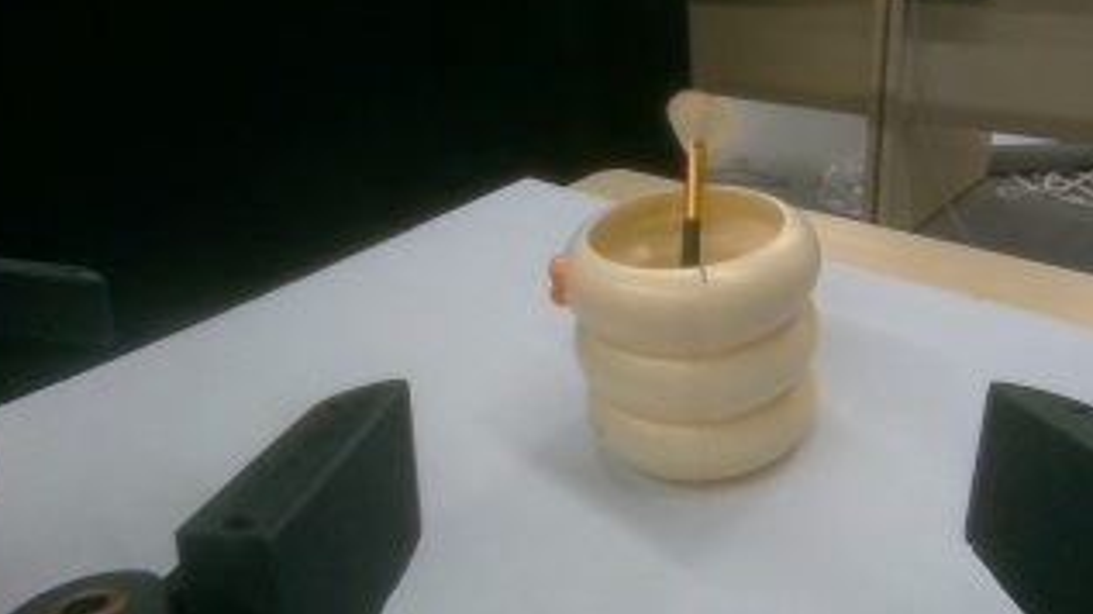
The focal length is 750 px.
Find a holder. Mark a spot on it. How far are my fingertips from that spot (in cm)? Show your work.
Where the fingertips would meet: pixel (681, 412), depth ≈ 11.2 cm
Holder: pixel (698, 332), depth ≈ 27.2 cm
Ahead = object depth − fingertip depth = 27.2 − 11.2 = 16.0 cm
Right of the fingertips ≈ 1.9 cm
Down from the fingertips ≈ -1.9 cm
Total distance = √(ahead² + right² + down²) = √(16.0² + 1.9² + (-1.9)²) = 16.2 cm
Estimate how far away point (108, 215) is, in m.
0.47
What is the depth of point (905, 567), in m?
0.27
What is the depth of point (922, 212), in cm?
202.6
